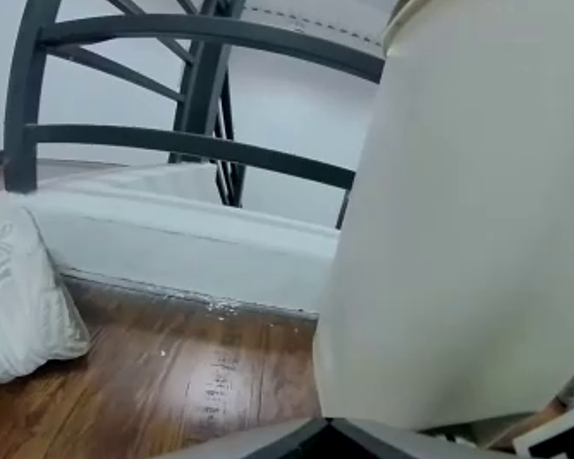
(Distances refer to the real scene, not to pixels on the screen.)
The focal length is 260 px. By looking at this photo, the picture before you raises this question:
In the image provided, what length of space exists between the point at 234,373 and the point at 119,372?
11.9cm

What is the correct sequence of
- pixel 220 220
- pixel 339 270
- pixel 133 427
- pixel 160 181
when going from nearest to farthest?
1. pixel 133 427
2. pixel 339 270
3. pixel 220 220
4. pixel 160 181

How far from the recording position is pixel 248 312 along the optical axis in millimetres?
359

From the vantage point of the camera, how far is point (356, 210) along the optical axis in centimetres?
24.7

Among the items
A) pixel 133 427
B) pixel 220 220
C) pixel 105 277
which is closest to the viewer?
pixel 133 427

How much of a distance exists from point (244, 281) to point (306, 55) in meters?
0.349

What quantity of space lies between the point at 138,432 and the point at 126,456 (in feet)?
0.077

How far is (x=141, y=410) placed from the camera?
18.2cm

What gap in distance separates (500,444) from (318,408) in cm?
23.0

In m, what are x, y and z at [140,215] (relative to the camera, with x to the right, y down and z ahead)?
(-0.226, -0.028, 0.389)

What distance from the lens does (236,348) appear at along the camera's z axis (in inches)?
11.22

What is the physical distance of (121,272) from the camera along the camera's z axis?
0.363 m

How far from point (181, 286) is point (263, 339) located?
15.0 centimetres

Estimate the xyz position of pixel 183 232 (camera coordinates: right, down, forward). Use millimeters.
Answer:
(-144, 2, 358)

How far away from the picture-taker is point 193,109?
4.148 feet

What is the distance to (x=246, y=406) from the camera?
208 millimetres

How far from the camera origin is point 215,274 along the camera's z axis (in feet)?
1.206

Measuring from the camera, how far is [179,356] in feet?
0.832

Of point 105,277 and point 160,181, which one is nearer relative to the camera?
point 105,277

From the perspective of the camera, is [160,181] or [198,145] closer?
[198,145]

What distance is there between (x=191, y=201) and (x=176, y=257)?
0.733 feet

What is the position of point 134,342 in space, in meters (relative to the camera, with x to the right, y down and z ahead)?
(-0.176, 0.119, 0.259)
